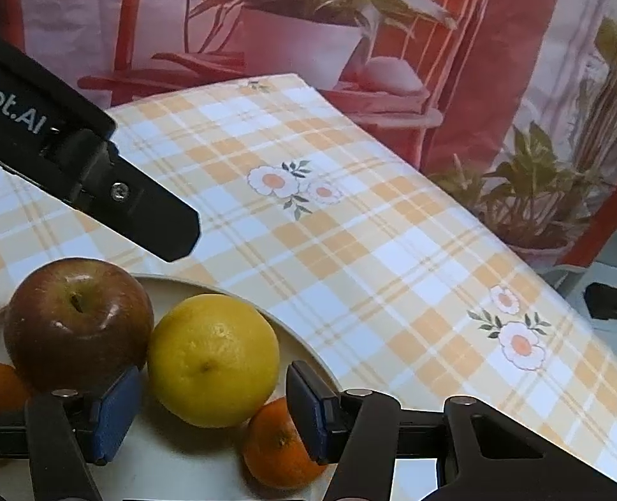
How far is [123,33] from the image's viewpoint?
0.470 m

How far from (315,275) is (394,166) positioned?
0.168 m

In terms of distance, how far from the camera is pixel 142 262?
0.269 meters

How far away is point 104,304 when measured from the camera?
17.6 centimetres

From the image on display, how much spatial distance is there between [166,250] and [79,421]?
0.065 m

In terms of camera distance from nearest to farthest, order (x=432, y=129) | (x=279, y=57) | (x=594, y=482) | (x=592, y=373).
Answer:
(x=594, y=482) → (x=592, y=373) → (x=279, y=57) → (x=432, y=129)

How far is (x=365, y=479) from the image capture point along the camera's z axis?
0.066 m

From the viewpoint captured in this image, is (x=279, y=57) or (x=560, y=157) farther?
(x=560, y=157)

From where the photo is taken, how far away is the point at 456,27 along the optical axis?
20.63 inches

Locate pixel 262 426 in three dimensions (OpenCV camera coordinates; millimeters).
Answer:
(-17, 71, 183)

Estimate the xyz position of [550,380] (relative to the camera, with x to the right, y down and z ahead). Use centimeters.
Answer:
(16.5, 8.3, 27.9)

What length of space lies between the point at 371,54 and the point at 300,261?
0.347m

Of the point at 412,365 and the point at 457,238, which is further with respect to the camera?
the point at 457,238

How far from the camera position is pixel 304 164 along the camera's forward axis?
1.253 ft

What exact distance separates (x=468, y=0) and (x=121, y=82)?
0.433m

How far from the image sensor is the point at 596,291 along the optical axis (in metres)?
1.132

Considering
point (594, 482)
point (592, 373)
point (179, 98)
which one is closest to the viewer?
point (594, 482)

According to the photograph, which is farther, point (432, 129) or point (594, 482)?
point (432, 129)

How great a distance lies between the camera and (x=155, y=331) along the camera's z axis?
7.23 inches

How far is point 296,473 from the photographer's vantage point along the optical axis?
17.8 cm

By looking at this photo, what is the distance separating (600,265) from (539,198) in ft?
2.354

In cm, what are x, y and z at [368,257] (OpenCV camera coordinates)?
(4.1, 0.4, 32.0)

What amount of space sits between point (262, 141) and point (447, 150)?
366 mm
